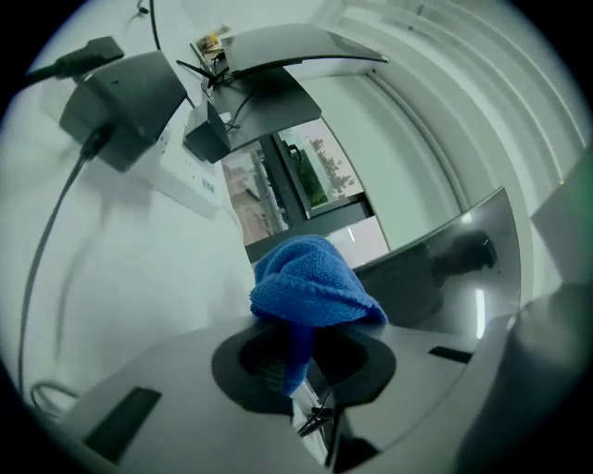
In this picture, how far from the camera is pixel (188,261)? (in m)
0.114 m.

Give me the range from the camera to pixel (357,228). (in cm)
58.2 cm.

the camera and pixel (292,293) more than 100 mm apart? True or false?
False.

